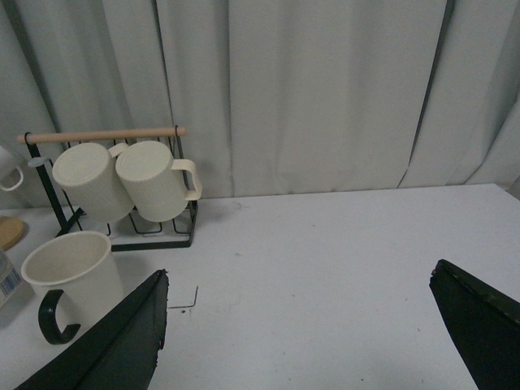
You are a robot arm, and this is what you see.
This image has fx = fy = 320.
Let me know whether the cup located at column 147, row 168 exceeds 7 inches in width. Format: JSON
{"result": false}
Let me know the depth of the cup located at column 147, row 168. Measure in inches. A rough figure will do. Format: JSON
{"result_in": 17}
